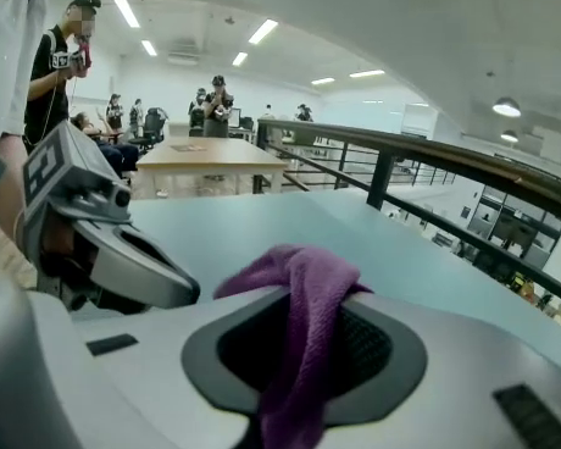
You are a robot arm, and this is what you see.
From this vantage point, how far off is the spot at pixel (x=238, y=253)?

13 inches

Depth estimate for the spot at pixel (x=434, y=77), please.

74 inches

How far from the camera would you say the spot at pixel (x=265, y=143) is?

67 inches

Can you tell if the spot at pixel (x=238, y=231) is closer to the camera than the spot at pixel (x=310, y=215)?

Yes

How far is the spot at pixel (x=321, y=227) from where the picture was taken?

17 inches

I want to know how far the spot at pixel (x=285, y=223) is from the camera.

17 inches

